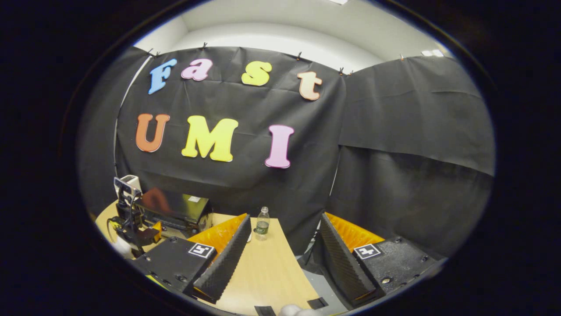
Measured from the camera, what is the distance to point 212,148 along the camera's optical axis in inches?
31.32

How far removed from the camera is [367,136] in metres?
0.684

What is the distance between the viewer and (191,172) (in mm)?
765

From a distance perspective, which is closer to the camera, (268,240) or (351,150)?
(268,240)

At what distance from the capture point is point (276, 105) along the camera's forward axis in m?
0.842

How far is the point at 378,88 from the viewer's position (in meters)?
0.607

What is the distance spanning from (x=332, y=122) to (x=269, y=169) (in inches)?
22.88

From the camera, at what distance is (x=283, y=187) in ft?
2.988

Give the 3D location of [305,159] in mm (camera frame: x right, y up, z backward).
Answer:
(156, 10, -929)

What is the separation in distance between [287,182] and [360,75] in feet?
3.486

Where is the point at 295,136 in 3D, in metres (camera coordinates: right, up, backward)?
(0.084, 0.171, -0.867)

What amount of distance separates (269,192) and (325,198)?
1.393 ft

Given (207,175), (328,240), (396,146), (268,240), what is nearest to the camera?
(328,240)

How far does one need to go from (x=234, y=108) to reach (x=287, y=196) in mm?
732

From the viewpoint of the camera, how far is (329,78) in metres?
0.912

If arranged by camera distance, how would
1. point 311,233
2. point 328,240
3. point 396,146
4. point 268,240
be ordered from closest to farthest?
point 328,240, point 396,146, point 268,240, point 311,233

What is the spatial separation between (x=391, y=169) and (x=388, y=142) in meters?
0.148

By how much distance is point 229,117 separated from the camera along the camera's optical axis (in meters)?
0.798

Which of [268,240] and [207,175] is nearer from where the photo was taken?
[268,240]

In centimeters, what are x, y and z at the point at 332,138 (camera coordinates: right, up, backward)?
(35.3, 17.9, -94.0)

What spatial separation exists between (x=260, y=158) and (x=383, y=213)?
2.543ft

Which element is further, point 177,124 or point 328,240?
point 177,124

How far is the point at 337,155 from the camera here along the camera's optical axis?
0.944m
